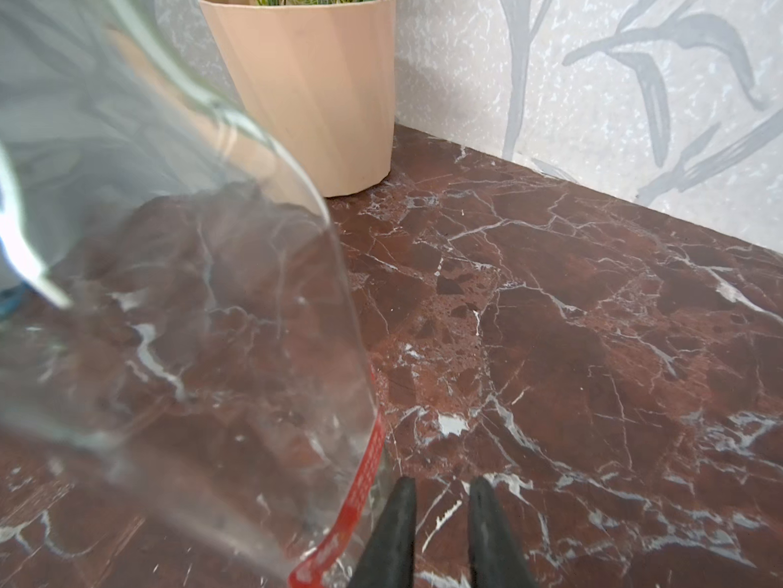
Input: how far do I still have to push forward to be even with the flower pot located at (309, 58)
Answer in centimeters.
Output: Approximately 31.7 cm
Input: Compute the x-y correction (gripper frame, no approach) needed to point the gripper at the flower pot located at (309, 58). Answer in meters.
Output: Left: 0.127 m, up: 0.136 m
